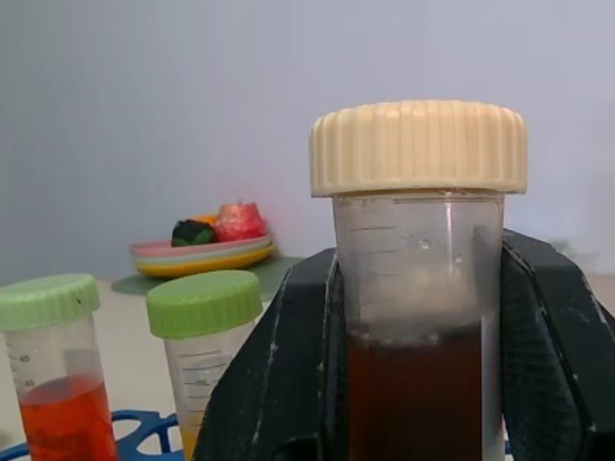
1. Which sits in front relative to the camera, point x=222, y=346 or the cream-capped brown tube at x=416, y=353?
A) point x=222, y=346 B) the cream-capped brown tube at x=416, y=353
B
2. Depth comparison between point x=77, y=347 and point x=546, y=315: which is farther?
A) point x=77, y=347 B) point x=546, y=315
A
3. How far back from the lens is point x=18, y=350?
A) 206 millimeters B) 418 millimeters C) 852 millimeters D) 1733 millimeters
A
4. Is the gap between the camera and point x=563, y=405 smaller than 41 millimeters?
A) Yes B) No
B
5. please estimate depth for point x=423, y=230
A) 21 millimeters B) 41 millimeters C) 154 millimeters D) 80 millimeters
D
